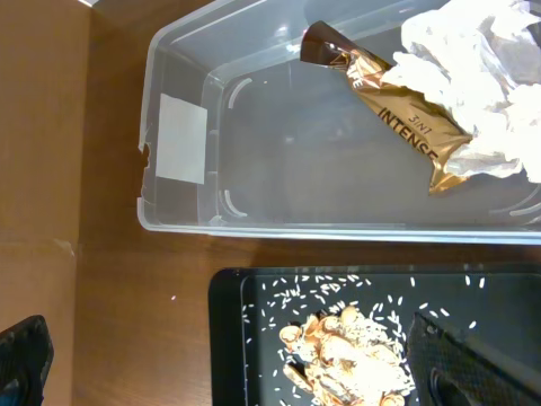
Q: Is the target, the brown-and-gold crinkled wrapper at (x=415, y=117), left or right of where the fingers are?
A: Right
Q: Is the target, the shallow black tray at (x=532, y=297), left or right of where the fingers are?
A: Right
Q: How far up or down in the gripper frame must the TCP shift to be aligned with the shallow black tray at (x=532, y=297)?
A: 84 millimetres down
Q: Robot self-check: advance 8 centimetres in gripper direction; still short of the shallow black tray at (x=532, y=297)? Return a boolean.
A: True
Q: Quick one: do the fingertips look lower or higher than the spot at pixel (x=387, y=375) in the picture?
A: Higher
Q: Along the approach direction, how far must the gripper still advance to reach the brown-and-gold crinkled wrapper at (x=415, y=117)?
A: Approximately 188 millimetres
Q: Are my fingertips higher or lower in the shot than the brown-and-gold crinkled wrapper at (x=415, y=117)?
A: Lower
